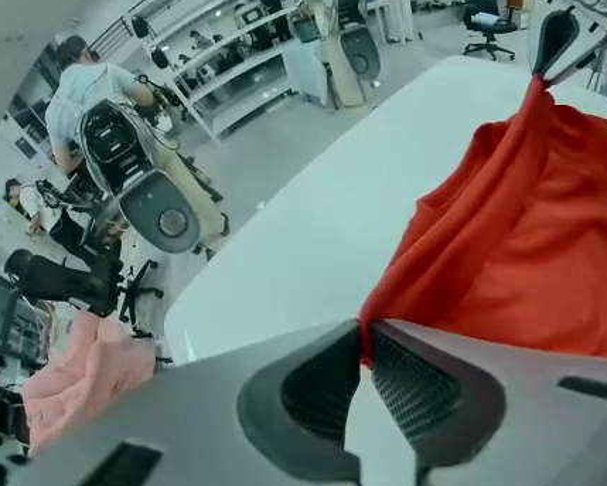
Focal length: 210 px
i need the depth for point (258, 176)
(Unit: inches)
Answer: roughly 72.0 in
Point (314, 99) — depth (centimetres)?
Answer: roughly 214.2 cm
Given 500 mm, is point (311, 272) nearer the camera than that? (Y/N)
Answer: Y
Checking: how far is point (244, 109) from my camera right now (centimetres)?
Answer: roughly 246.3 cm
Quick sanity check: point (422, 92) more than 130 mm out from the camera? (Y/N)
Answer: Y
